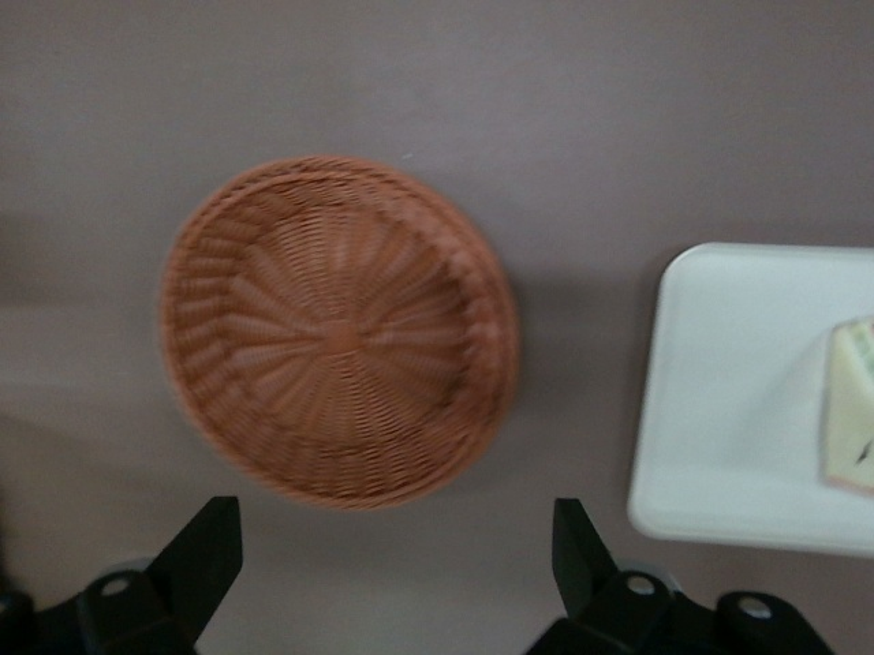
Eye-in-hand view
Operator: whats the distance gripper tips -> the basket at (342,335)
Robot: My estimate: 0.309 meters.
